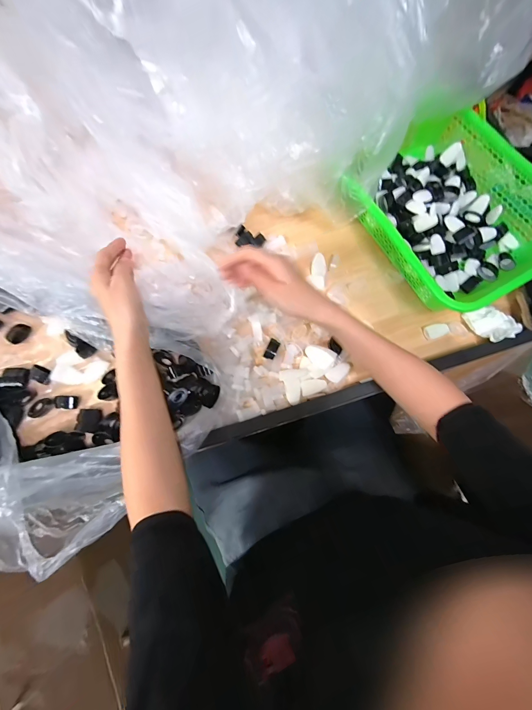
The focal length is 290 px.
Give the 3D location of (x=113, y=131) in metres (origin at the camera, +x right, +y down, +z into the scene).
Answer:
(-0.224, -0.327, 0.429)

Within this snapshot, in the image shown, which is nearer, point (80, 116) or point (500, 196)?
point (80, 116)

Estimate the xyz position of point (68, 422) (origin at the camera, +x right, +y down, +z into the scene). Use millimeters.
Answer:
(-288, 98, 426)

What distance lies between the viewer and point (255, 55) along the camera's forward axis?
348 millimetres

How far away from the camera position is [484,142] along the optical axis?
511mm

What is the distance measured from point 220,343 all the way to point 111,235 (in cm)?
25.5

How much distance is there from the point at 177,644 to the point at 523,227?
28.92 inches

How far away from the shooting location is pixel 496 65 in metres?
0.416

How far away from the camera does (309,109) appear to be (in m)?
0.419

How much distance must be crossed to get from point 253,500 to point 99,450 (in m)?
0.247

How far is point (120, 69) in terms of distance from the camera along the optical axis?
39.9cm

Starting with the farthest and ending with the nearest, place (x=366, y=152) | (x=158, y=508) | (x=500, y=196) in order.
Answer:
(x=500, y=196) → (x=366, y=152) → (x=158, y=508)

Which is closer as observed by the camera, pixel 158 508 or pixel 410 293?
pixel 158 508

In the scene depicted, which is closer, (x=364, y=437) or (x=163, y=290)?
(x=163, y=290)

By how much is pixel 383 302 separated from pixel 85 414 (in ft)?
1.664

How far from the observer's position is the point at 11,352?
0.453 m

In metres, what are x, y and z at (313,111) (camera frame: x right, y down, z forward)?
(0.067, -0.348, 0.417)

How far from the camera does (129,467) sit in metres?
0.339

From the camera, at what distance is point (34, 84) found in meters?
0.360

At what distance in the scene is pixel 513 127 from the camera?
1.018m

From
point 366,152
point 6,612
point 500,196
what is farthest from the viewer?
point 500,196

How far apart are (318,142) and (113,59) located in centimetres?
29.4

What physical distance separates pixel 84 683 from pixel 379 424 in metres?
0.673
